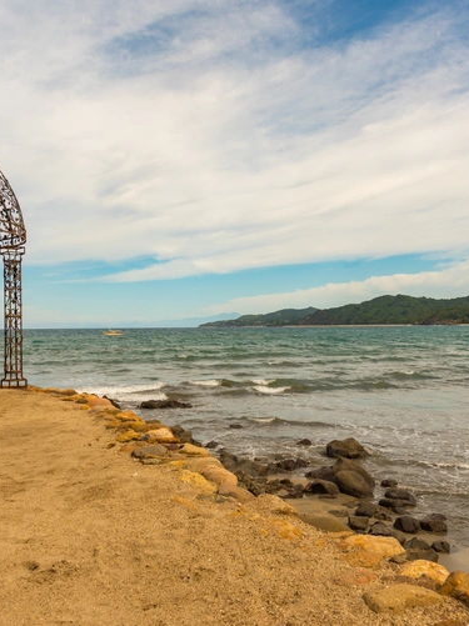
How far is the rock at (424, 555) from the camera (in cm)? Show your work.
Edge pixels: (406, 553), (439, 556)
True span ≈ 27.3 cm
Span in the image = sqrt((439 - 406)^2 + (556 - 553)^2) = 33 px
Focal length ≈ 540 px
Depth = focal length * true span / span in the image = 540 * 27.3 / 33 = 446.7 cm
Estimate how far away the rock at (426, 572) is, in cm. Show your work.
Edge pixels: (400, 566), (449, 575)
True span ≈ 30.9 cm
Span in the image = sqrt((449 - 400)^2 + (575 - 566)^2) = 50 px
Depth = focal length * true span / span in the image = 540 * 30.9 / 50 = 333.7 cm
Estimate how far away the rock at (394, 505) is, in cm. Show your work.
Edge pixels: (377, 502), (411, 507)
True span ≈ 37.8 cm
Span in the image = sqrt((411 - 377)^2 + (507 - 502)^2) = 34 px
Depth = focal length * true span / span in the image = 540 * 37.8 / 34 = 600.4 cm
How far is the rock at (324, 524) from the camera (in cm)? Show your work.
Edge pixels: (299, 516), (350, 531)
True span ≈ 43.4 cm
Span in the image = sqrt((350 - 299)^2 + (531 - 516)^2) = 53 px
Depth = focal length * true span / span in the image = 540 * 43.4 / 53 = 442.2 cm
